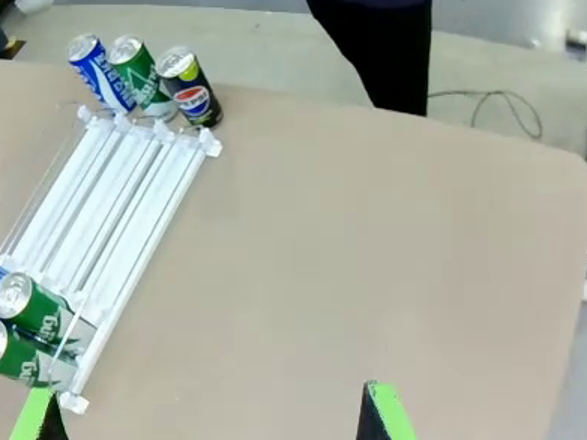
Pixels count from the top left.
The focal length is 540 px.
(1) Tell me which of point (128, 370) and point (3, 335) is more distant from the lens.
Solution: Point (128, 370).
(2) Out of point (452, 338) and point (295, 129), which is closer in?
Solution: Point (452, 338) is closest.
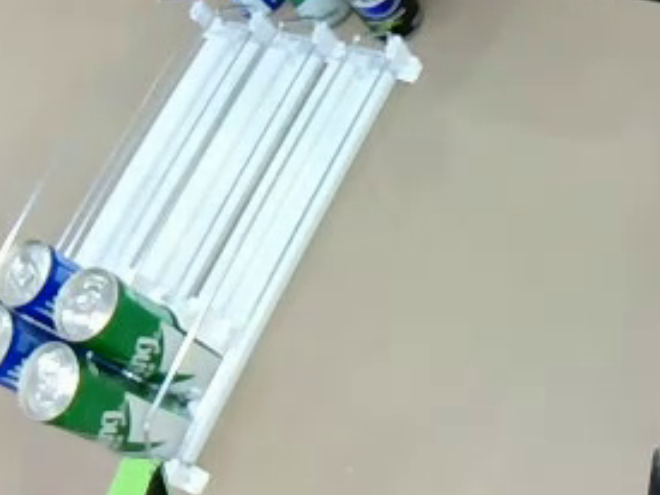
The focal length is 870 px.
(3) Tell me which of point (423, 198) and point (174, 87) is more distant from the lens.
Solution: Point (174, 87).
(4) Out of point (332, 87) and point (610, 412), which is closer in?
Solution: Point (610, 412) is closest.
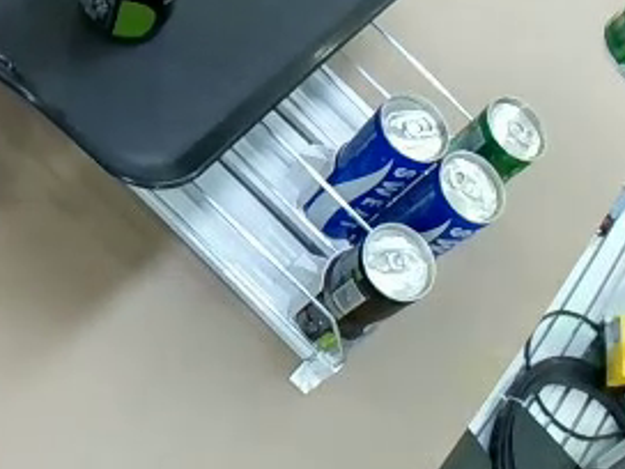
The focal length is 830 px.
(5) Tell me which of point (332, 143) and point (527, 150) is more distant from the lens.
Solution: Point (332, 143).
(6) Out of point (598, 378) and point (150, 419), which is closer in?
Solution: Point (150, 419) is closest.
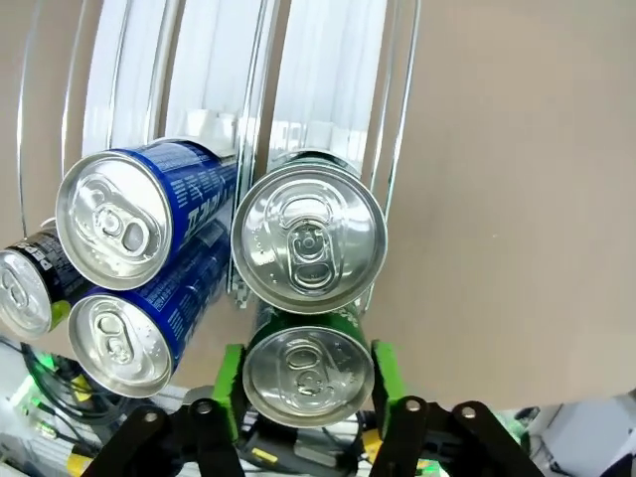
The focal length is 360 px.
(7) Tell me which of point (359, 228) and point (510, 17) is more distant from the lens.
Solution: Point (510, 17).
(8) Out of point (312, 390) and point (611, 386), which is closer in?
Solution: Point (312, 390) is closest.
